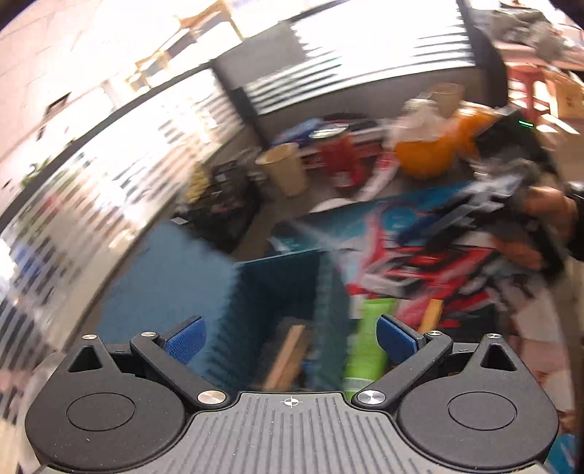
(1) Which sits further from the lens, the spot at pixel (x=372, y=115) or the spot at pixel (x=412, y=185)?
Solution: the spot at pixel (x=372, y=115)
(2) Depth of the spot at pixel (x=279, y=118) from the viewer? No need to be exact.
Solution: about 0.66 meters
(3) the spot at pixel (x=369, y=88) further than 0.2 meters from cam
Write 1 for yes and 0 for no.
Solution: 1
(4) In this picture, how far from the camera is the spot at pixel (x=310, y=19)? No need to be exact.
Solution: about 0.43 meters
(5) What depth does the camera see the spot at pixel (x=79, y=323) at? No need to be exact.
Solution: about 0.33 meters
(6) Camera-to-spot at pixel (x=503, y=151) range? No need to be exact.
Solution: about 0.20 meters
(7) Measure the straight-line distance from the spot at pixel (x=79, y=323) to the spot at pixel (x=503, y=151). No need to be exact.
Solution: about 0.62 meters
